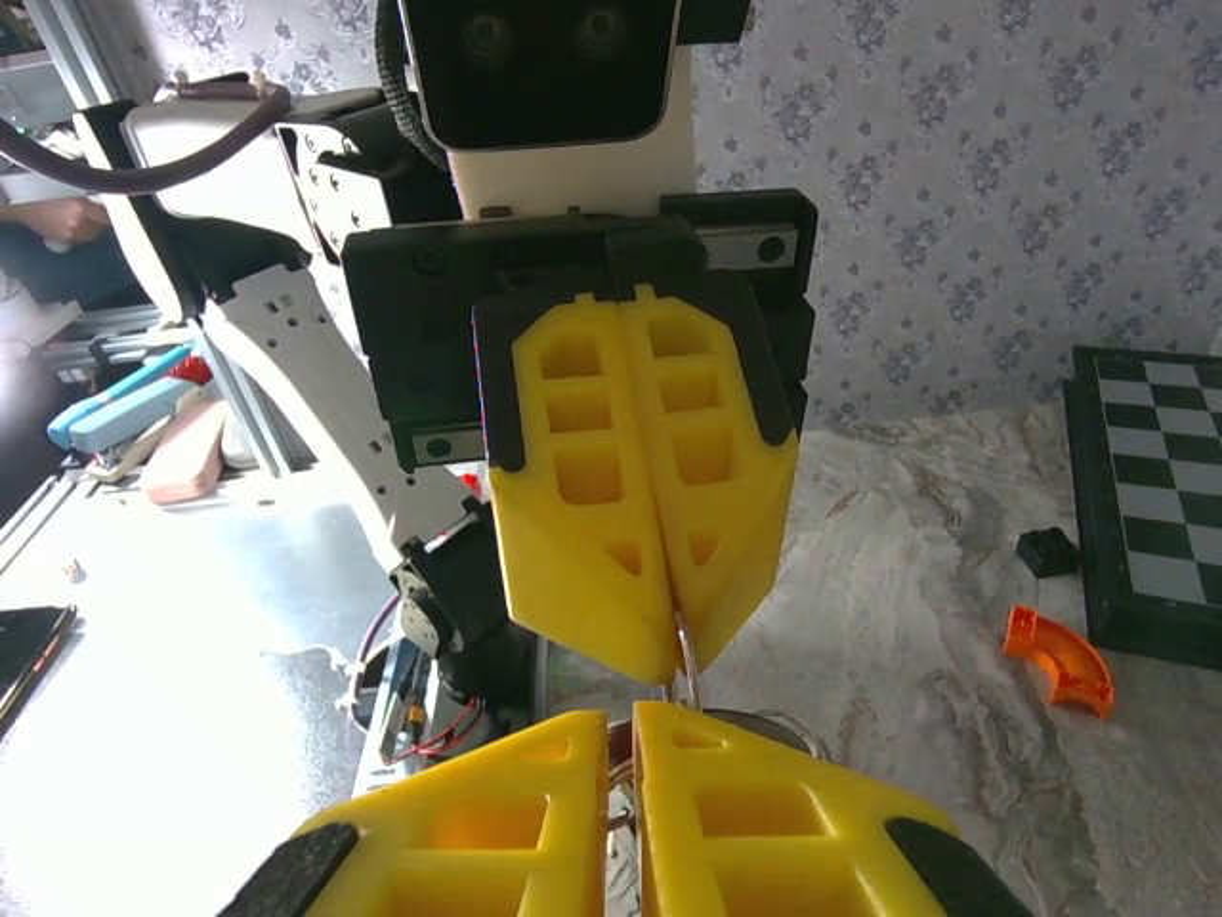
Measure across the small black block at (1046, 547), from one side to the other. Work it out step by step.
True size: about 3.7 cm
Opposite edges: (1043, 529), (1051, 576)
Size in the image = sqrt((1051 - 1043)^2 + (576 - 529)^2) = 48 px
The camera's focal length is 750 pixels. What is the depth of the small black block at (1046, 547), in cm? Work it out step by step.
Distance = focal length * true size / size in the image = 750 * 3.7 / 48 = 57.8 cm
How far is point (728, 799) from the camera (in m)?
0.072
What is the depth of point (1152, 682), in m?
0.487
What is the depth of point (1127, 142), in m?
0.658
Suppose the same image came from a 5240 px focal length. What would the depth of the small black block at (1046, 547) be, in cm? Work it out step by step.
Distance = focal length * true size / size in the image = 5240 * 3.7 / 48 = 403.9 cm
